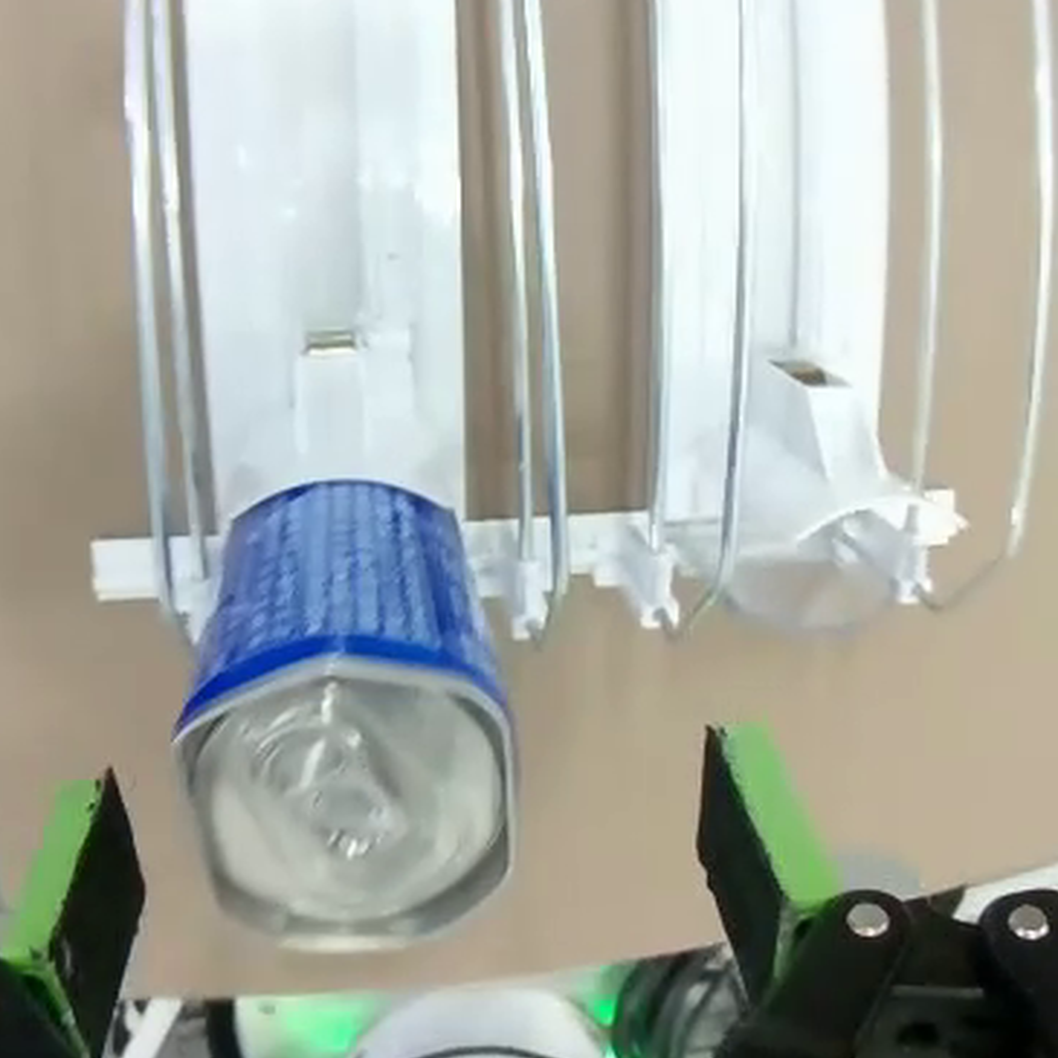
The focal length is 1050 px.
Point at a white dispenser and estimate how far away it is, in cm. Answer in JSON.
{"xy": [311, 175], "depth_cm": 24.7}
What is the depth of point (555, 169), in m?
0.253
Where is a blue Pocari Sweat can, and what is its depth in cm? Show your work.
Location: (343, 708)
Edges: (179, 753), (501, 679)
Apparent size = sqrt((501 - 179)^2 + (753 - 679)^2) = 330 px
Physical size: about 4.6 cm
Depth = focal length * physical size / apparent size = 1050 * 4.6 / 330 = 14.6 cm
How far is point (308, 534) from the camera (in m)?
0.173
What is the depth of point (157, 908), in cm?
31.7
